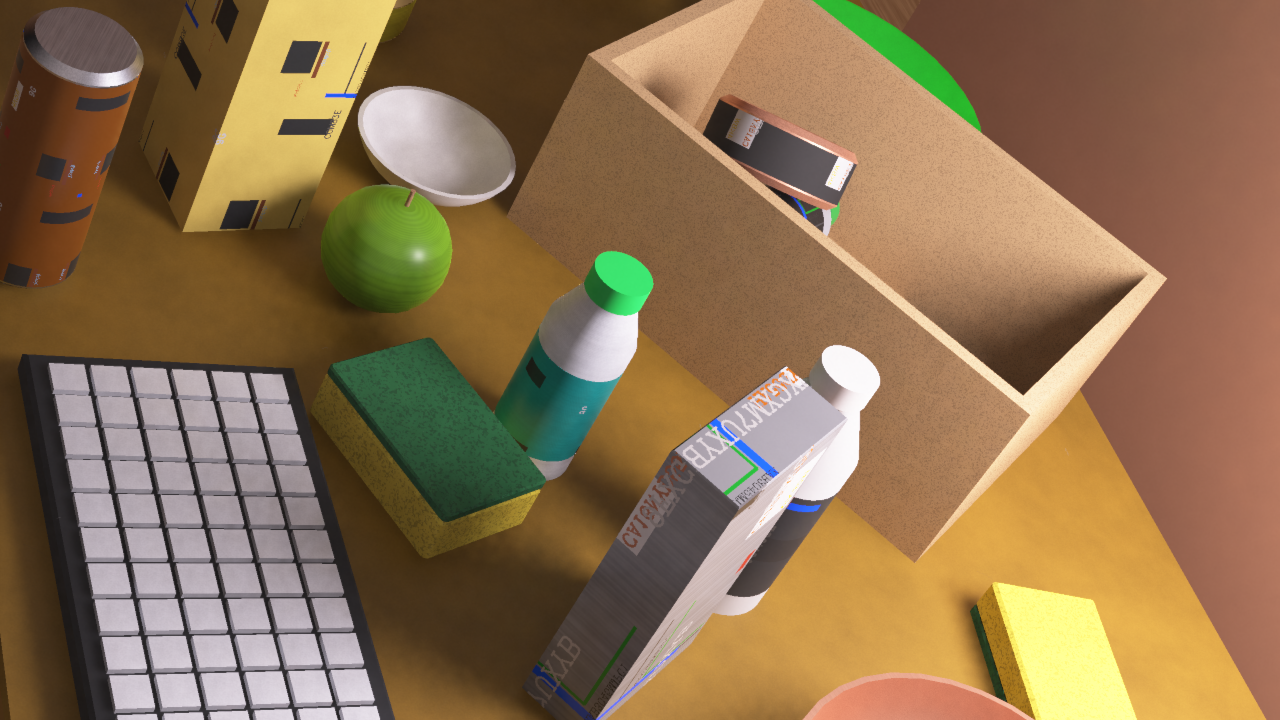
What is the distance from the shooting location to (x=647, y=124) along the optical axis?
1109mm

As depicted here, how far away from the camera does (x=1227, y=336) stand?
135.6 centimetres

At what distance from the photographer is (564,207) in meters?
1.161

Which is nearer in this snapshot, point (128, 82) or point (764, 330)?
point (128, 82)

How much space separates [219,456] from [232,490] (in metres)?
0.020

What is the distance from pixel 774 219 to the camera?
1088 millimetres

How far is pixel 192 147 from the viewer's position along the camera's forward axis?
1048mm

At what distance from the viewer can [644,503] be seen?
2.836 ft

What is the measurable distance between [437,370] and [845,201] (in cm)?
36.4

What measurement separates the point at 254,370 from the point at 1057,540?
472 mm

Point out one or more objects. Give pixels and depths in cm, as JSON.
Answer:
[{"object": "bottle", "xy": [575, 362], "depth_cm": 99.3}]

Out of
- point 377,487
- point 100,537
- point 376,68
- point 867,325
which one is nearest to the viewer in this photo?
point 100,537

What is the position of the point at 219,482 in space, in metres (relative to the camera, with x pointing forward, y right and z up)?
(0.936, -0.188, -0.055)

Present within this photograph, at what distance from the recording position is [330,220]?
1060 millimetres

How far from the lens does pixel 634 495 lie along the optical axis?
106.9cm

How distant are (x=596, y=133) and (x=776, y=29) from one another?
0.191 m

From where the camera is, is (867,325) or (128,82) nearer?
(128,82)

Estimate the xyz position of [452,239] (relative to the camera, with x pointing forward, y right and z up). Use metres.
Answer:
(1.152, -0.103, 0.066)
